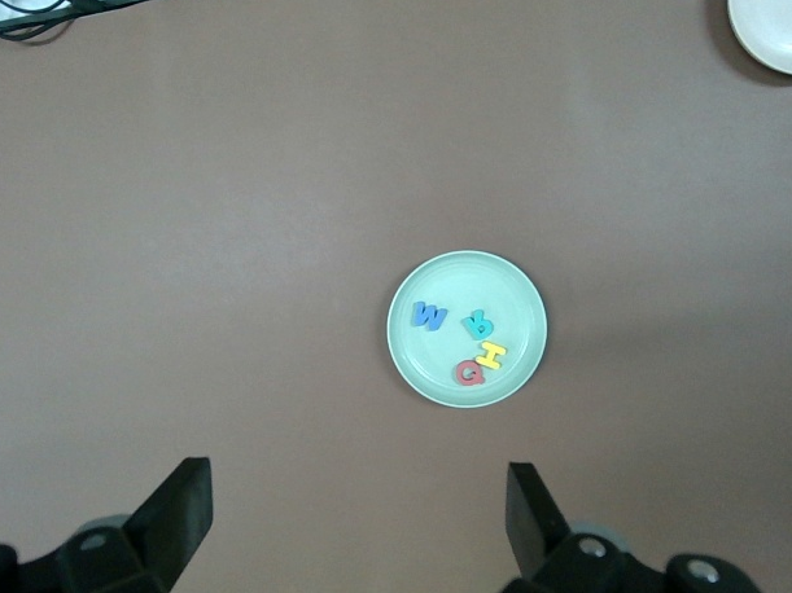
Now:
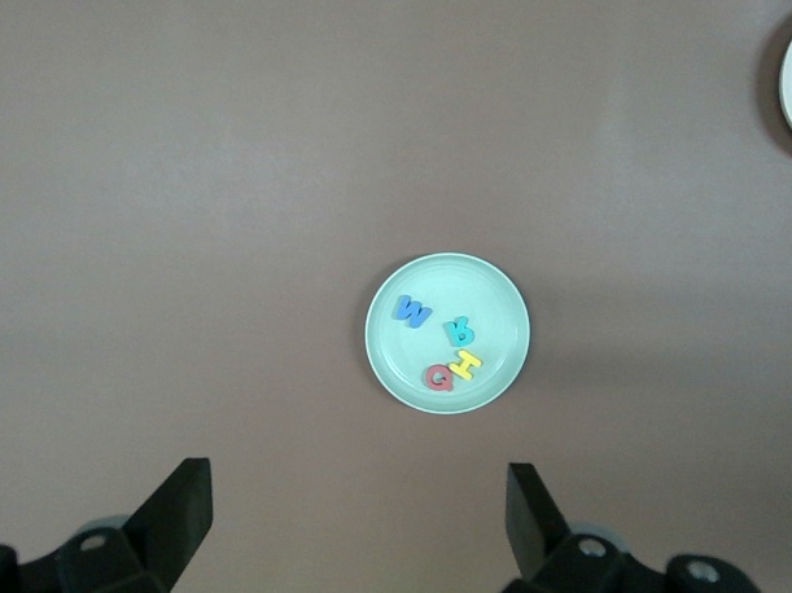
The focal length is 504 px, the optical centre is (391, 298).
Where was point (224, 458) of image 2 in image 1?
[285, 492]
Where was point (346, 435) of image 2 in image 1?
[394, 447]
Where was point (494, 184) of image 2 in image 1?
[478, 179]
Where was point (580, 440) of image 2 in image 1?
[622, 406]
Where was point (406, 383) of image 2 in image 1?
[437, 384]
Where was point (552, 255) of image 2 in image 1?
[550, 233]
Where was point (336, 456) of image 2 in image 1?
[388, 469]
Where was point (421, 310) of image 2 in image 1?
[437, 312]
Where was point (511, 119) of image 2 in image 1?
[480, 116]
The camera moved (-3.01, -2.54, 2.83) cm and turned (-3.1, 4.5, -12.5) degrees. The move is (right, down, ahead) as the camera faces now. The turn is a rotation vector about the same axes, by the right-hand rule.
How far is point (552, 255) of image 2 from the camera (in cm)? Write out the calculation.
Same point in image 1: (550, 233)
Lens distortion: small
Corrected for the turn = (550, 233) rotated by (3.1, -4.5, 12.5) degrees = (522, 238)
Shift in x = 522 - 552 = -30 px
Pixels from centre = 522 - 391 = 131 px
Depth = (focal length × move right - pixels from centre × move ahead) / shift = (504 × (-3.01) - 131 × 2.83) / (-30) = (-1517.04 - 370.73) / (-30) = -1887.77 / (-30) = 62.9 cm
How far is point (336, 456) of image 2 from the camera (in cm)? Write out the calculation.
Same point in image 1: (388, 469)
Lens distortion: small
Corrected for the turn = (388, 469) rotated by (3.1, -4.5, 12.5) degrees = (315, 431)
Shift in y = 431 - 456 = -25 px
Pixels from centre = 431 - 298 = 133 px
Depth = (focal length × move down - pixels from centre × move ahead) / shift = (504 × (-2.54) - 133 × 2.83) / (-25) = (-1280.16 - 376.39) / (-25) = -1656.55 / (-25) = 66.3 cm
